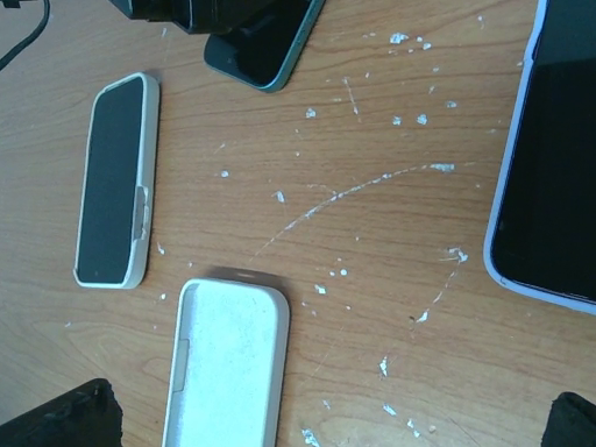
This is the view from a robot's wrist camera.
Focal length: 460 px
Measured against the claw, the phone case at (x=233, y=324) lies left.
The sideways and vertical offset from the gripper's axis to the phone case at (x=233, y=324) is 5 centimetres left and 8 centimetres down.
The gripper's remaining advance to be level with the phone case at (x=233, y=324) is 13 centimetres.
